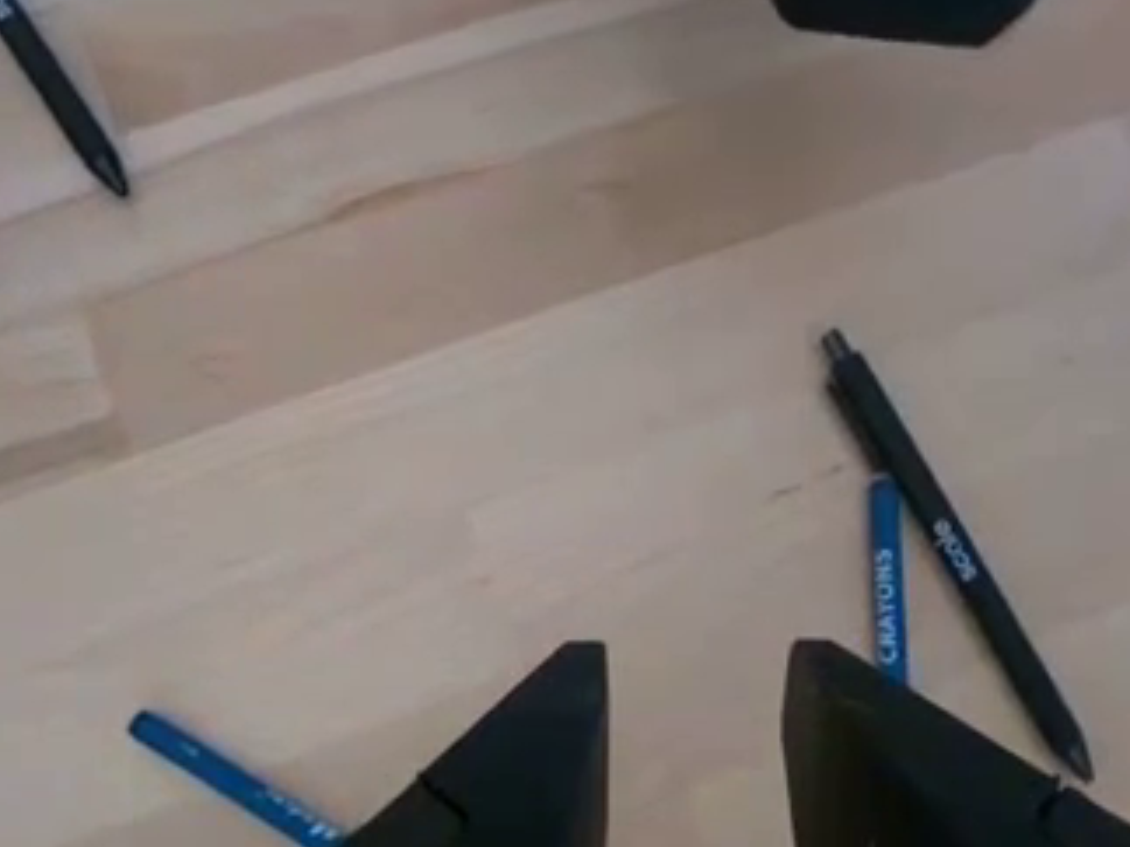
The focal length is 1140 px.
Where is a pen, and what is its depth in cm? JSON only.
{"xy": [865, 404], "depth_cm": 32.9}
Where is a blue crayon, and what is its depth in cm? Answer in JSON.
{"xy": [155, 733], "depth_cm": 29.8}
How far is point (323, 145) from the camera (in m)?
0.337
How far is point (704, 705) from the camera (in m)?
0.315
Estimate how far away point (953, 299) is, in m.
0.343
